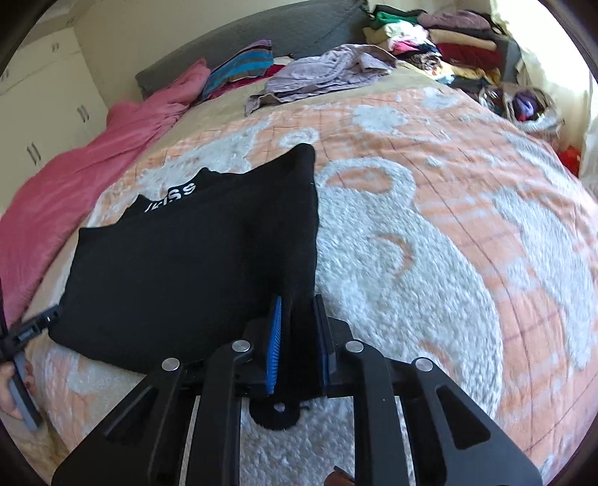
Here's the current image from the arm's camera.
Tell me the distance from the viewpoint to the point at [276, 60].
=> It's 1.212 m away.
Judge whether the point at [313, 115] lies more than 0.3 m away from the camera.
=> yes
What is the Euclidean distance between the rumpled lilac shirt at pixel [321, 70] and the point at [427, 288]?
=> Close to 0.689 m.
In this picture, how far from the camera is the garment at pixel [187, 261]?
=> I'd estimate 0.169 m.
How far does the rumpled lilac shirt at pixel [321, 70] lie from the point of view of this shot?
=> The camera is 0.538 m from the rumpled lilac shirt at pixel [321, 70].
